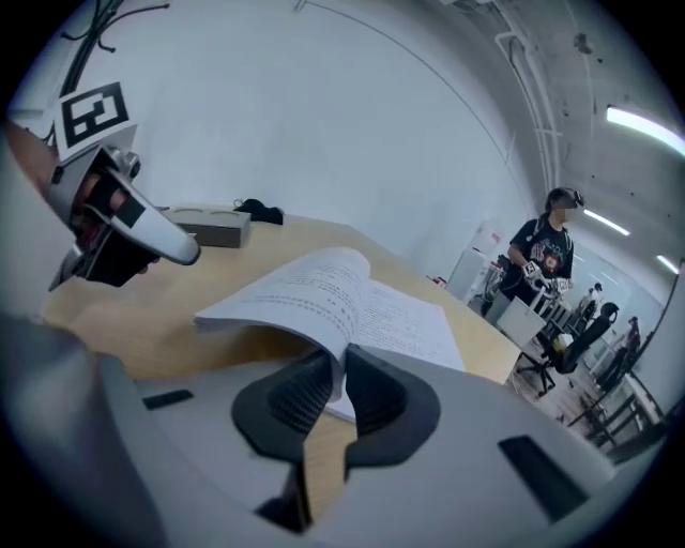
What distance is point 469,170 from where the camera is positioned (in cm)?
115.9

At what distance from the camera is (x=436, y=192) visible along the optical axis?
1.147 meters

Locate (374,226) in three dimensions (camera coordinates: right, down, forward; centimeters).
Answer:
(22.1, -30.4, 110.3)

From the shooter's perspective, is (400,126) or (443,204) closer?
(400,126)

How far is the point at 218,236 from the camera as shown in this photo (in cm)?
29.4

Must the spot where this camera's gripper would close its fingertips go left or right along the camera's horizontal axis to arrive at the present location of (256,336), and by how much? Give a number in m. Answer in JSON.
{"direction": "left", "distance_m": 0.086}

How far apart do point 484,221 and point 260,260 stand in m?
2.355

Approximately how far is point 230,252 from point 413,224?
4.169ft

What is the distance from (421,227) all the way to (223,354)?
145.1cm

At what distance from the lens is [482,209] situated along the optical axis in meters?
1.480

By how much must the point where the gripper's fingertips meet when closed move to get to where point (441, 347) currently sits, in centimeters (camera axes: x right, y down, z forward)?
(14.4, 5.5, 8.4)

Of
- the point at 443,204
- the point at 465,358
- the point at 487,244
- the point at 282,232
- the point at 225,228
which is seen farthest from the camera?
the point at 487,244

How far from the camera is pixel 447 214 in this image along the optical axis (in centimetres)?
131.3

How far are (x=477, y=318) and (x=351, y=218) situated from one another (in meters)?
0.872

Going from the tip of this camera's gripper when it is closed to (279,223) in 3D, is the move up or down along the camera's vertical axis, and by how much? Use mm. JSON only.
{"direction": "up", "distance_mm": 239}

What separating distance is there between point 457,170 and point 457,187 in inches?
6.21

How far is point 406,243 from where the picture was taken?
4.230ft

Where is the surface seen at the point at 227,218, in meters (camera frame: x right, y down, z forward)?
(-0.286, -0.126, 0.342)

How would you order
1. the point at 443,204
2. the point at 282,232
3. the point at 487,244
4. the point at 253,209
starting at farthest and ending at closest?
the point at 487,244
the point at 443,204
the point at 253,209
the point at 282,232

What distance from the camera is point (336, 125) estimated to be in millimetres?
706

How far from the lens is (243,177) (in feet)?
2.244

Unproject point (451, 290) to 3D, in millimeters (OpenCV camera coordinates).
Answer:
(1358, 265, 1791)

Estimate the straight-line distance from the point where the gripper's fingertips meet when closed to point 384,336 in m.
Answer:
0.105

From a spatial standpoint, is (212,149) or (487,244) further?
(487,244)

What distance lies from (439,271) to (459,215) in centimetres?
64.2

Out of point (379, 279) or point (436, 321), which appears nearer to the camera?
point (436, 321)

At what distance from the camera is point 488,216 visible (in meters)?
1.594
